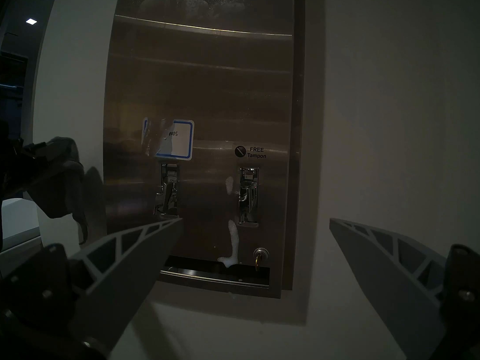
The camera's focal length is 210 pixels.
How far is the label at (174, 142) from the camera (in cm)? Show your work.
Real size: about 5.8 cm
Endpoints: (173, 158), (176, 119)
Size in the image = sqrt((176 - 173)^2 + (158 - 119)^2) = 39 px
Distance from the camera = focal length * real size / size in the image = 210 * 5.8 / 39 = 31.2 cm
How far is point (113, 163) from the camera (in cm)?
32.8
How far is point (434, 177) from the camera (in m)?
0.33
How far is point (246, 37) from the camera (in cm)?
29.0
